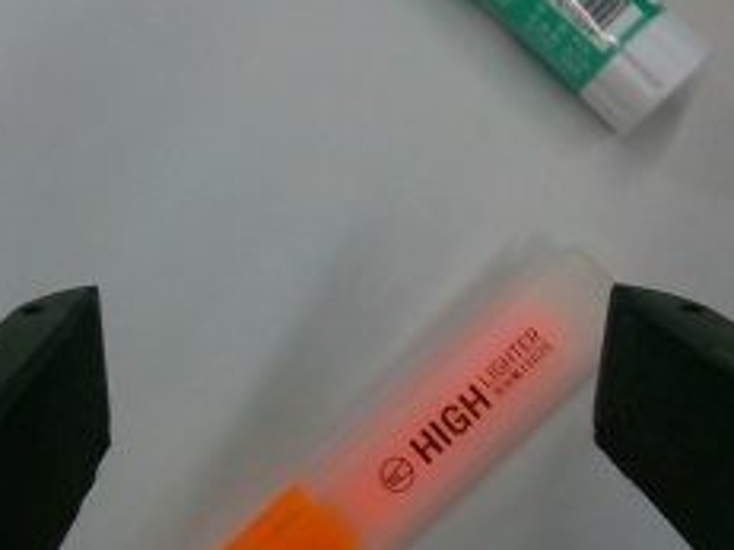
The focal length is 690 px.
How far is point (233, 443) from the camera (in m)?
0.16
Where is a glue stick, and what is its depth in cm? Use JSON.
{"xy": [618, 46], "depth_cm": 14.7}
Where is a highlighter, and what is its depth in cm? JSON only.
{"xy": [506, 370], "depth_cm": 14.6}
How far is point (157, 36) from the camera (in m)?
0.18
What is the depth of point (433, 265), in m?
0.16
